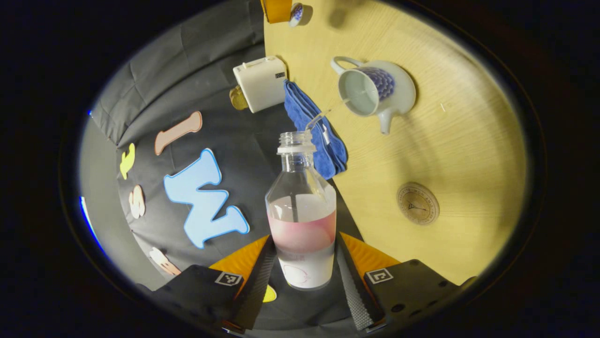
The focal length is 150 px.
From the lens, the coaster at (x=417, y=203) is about 0.215 metres away.
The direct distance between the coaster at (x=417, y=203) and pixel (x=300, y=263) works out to 0.249 metres.
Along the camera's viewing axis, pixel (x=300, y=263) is 0.107 metres out.
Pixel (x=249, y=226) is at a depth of 0.444 metres.
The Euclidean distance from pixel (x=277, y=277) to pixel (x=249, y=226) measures 0.263 metres.
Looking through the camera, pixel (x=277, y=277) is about 0.427 metres away.
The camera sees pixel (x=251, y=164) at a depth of 0.474 metres.
